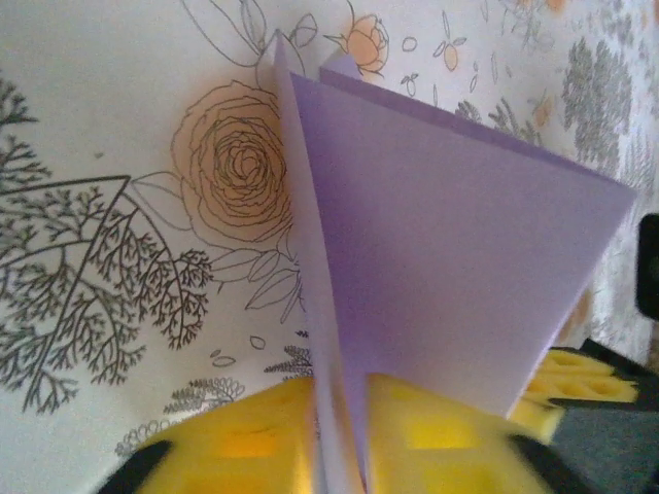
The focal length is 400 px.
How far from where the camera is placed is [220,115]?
9.4cm

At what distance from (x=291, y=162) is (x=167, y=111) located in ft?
0.108

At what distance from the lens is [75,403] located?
80mm

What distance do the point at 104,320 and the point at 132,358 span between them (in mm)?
11

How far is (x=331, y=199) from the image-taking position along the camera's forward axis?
0.106m

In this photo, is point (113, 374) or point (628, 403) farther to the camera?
point (628, 403)

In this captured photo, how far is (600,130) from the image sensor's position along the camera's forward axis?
0.285m

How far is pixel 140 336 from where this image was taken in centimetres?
8.7

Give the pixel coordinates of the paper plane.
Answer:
(453, 268)

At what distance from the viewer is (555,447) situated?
112 mm

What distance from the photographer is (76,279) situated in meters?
0.078

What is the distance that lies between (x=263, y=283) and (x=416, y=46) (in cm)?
9.7

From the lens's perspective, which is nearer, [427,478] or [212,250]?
[427,478]

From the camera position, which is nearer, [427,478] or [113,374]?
[427,478]

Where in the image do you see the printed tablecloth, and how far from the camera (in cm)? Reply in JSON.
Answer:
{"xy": [103, 124], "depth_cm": 7.8}

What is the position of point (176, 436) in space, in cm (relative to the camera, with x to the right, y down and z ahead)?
(-2.6, 3.1, 6.6)

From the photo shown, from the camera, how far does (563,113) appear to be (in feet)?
0.768

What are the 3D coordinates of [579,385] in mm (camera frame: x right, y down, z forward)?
(80, 45, 128)
